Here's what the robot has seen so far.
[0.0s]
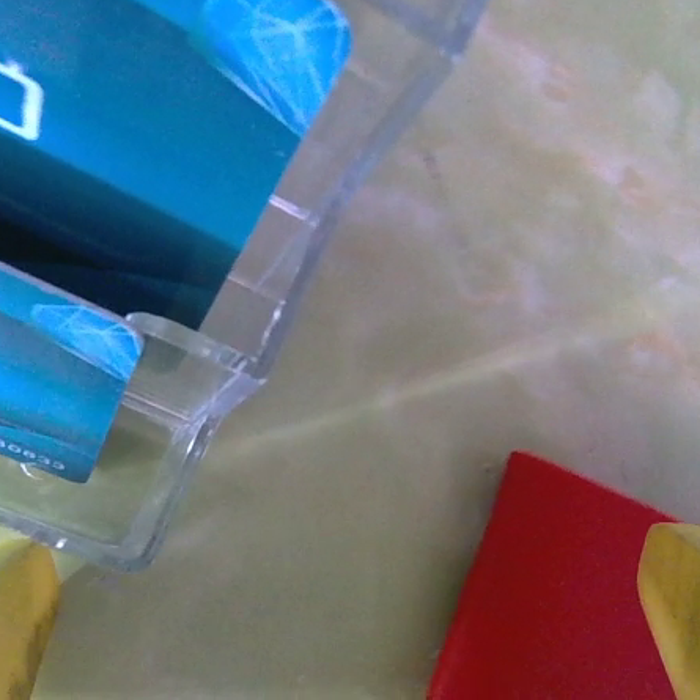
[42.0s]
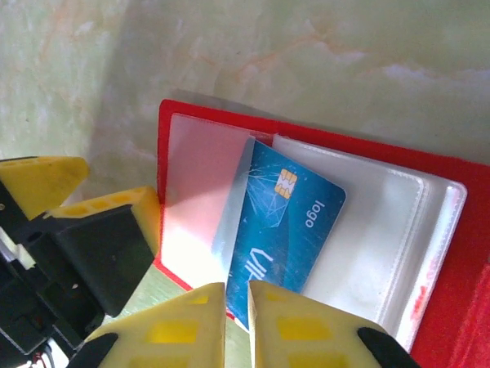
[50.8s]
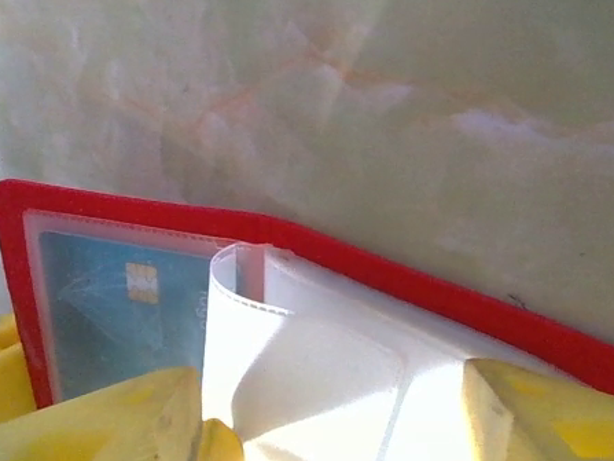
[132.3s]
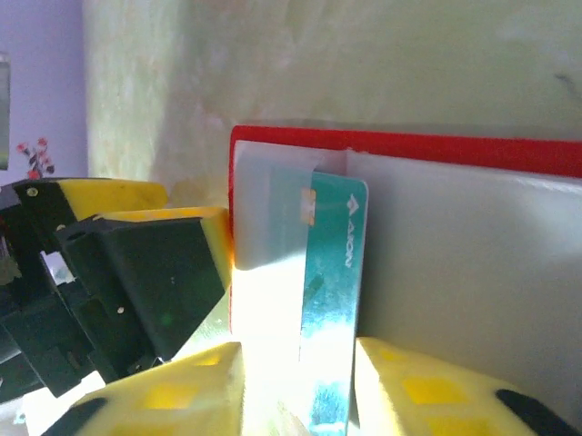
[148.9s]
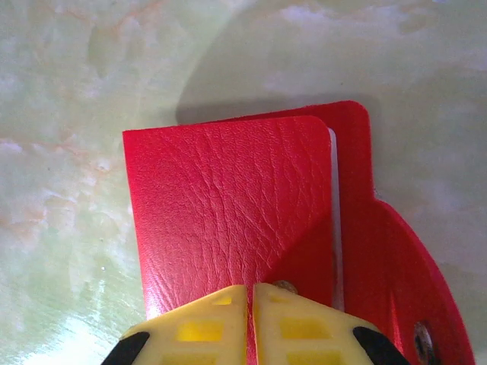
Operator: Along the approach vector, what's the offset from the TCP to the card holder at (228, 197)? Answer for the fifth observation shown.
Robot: 0.5 inches
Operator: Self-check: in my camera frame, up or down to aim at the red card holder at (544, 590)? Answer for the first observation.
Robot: down
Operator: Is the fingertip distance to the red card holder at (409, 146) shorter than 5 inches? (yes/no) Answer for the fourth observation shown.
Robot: yes
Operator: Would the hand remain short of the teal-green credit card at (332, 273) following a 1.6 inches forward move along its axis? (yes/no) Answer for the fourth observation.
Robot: no
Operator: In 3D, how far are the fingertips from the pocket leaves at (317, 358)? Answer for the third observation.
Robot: 0.8 inches
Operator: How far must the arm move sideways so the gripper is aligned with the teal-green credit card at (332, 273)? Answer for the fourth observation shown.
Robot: right 0.4 inches
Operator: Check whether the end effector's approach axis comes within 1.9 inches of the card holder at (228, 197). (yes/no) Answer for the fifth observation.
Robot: yes
